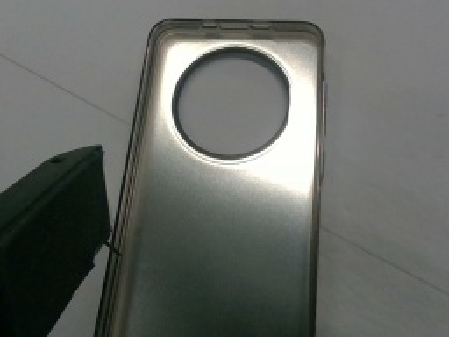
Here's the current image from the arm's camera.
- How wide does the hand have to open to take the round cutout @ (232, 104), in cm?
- 5.2 centimeters
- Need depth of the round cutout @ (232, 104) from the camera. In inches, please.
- 6.9 inches
